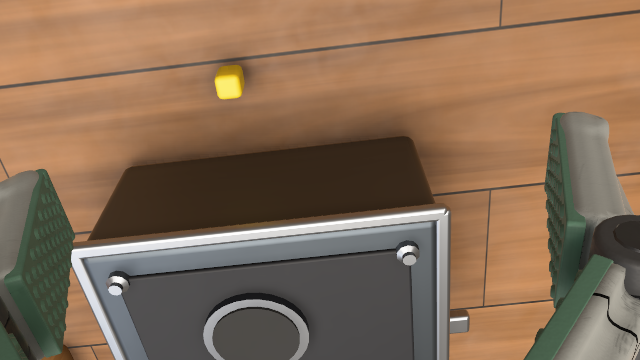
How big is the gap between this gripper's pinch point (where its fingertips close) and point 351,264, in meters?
0.184

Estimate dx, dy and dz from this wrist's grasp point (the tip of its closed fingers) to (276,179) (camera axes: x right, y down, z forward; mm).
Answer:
(-24, 0, 216)

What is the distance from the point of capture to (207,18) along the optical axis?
363mm

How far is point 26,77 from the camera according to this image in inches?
15.04

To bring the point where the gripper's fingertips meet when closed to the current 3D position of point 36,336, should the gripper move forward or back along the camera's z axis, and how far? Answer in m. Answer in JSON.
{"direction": "back", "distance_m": 0.036}

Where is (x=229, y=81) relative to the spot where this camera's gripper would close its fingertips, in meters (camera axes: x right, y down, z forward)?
(-0.053, -0.064, 0.203)

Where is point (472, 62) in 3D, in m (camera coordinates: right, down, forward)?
(0.106, -0.081, 0.384)

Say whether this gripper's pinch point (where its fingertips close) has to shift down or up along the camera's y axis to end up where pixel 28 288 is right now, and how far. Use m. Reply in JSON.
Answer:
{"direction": "down", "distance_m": 0.024}

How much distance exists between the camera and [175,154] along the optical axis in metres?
0.417

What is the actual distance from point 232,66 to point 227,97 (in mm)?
23

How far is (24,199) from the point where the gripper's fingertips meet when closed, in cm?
7.2

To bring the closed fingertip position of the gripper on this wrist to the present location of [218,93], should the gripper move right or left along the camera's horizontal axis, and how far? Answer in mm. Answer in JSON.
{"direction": "left", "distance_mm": 61}

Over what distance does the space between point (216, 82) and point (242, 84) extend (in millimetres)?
19

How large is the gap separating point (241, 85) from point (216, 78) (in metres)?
0.017

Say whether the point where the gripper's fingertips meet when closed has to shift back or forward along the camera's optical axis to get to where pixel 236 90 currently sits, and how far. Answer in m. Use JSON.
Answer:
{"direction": "forward", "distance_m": 0.207}

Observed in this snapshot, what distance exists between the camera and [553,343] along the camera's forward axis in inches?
3.35

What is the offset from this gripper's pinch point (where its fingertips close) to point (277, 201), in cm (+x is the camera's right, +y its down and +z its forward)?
(-2.1, 1.4, 19.3)

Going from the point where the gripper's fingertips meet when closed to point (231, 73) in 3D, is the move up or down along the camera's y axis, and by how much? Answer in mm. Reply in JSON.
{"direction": "up", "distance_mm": 69}

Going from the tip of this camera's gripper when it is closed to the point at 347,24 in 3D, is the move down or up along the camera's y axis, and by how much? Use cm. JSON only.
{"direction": "up", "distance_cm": 10.3}

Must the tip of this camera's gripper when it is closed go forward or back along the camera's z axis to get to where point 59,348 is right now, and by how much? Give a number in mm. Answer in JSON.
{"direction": "back", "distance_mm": 32}
